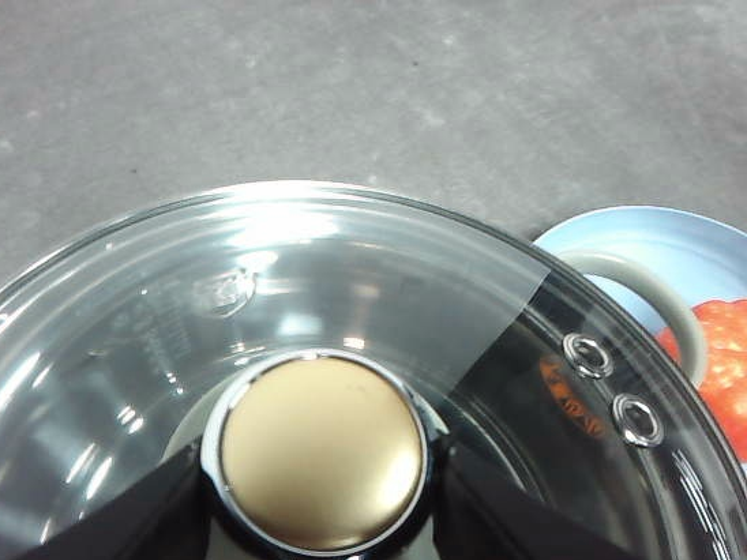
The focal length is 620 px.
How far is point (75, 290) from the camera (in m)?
0.207
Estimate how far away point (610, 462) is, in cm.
18.7
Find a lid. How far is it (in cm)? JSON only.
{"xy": [70, 384], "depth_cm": 20.5}
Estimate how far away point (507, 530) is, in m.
0.088
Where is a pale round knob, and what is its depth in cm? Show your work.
Pixel: (321, 446)
Edges: (221, 454), (423, 454)
Size in the image = 423 - 221 = 202 px
Real size: about 3.6 cm
Depth = focal length * real size / size in the image = 620 * 3.6 / 202 = 11.0 cm
